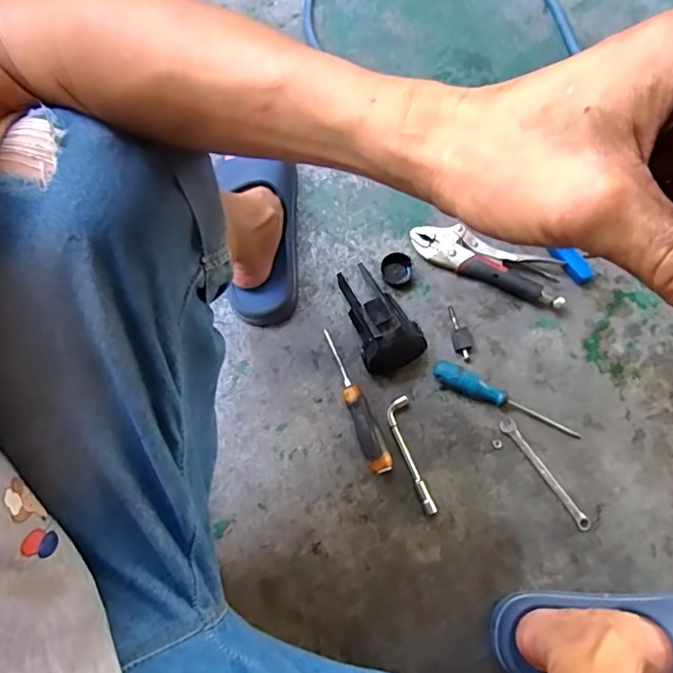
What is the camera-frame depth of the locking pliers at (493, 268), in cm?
70.8
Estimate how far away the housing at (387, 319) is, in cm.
66.6
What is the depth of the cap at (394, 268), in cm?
71.1
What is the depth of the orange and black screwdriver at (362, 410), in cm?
65.8
